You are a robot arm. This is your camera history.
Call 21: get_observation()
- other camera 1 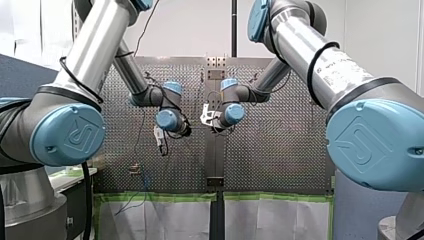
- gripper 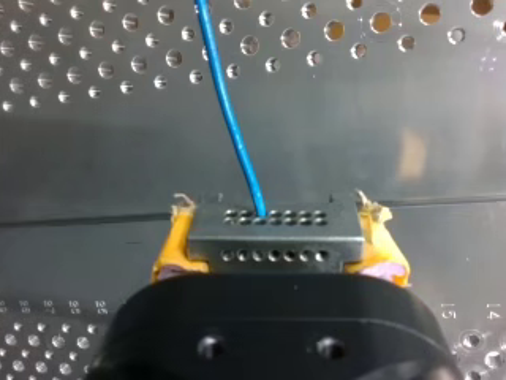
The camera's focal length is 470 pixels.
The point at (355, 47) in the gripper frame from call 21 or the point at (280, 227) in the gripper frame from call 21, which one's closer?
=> point at (280, 227) in the gripper frame from call 21
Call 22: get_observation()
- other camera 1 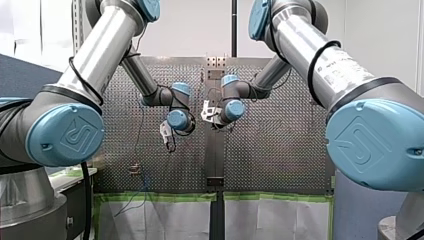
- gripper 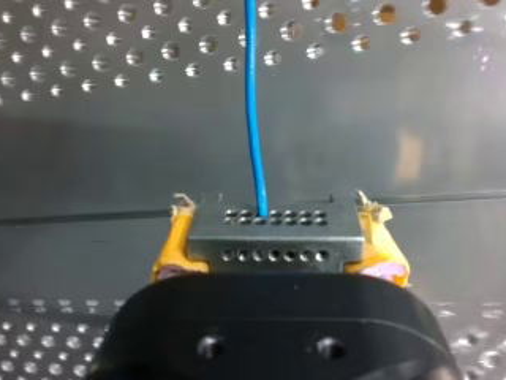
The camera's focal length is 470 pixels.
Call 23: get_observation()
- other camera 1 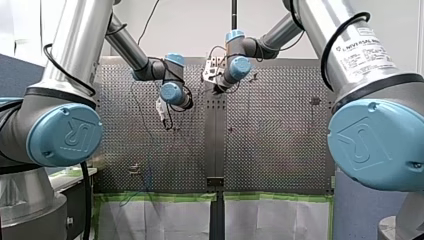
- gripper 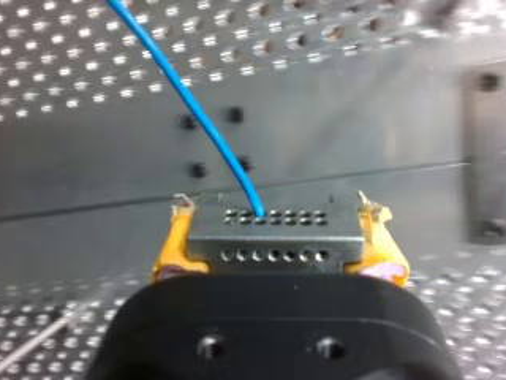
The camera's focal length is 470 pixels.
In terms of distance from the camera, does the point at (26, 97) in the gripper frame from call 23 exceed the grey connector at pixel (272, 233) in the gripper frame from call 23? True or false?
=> True.
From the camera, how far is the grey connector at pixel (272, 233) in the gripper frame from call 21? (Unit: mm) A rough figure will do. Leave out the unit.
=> 113
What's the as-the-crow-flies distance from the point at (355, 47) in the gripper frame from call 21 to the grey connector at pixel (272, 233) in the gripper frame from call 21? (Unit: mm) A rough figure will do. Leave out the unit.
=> 148
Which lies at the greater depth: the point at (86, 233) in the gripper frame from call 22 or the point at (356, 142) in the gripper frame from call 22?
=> point at (86, 233) in the gripper frame from call 22
